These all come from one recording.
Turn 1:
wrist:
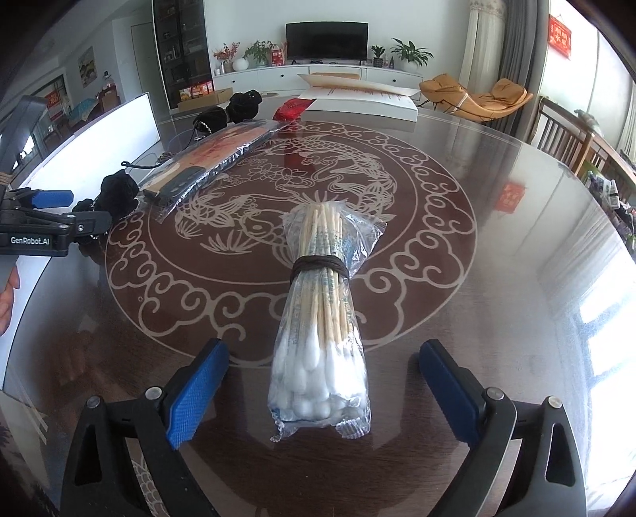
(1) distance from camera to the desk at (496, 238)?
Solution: 16.4 centimeters
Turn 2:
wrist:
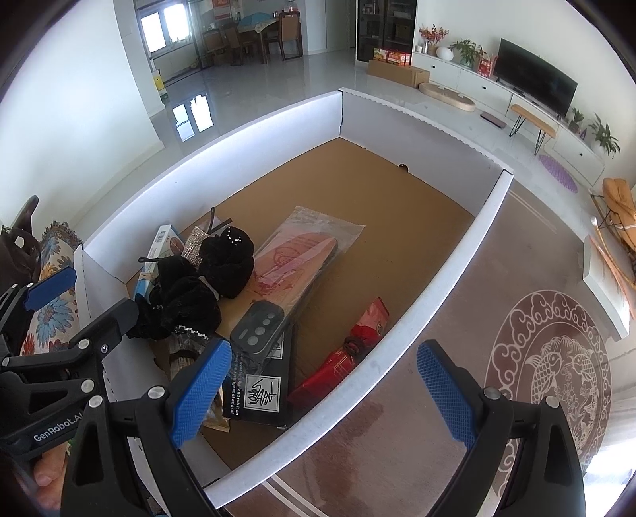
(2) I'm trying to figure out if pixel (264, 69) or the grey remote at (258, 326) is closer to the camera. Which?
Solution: the grey remote at (258, 326)
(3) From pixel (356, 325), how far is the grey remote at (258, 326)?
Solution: 8.7 centimeters
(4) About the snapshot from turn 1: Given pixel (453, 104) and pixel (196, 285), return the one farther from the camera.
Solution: pixel (453, 104)
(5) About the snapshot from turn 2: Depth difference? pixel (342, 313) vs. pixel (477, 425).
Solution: 19.1 centimeters
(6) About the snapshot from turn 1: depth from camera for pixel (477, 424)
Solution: 5.4 centimeters
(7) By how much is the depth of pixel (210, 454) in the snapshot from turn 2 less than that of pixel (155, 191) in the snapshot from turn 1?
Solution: 2.5 centimeters
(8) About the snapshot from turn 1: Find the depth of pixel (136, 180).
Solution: 23.4 centimeters
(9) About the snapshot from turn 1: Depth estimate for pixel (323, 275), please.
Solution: 10.4 centimeters
